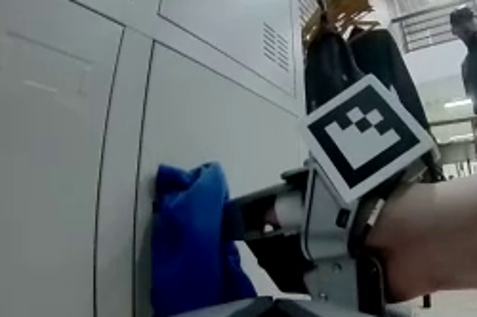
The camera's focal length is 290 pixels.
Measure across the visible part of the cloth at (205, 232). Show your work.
Real size ≈ 6.9 cm
Edge pixels: (152, 243), (241, 225)
Size in the image = √((241 - 152)² + (243 - 225)²) = 91 px
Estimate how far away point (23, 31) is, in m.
0.151
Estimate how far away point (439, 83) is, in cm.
337.5
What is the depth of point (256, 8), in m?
0.404
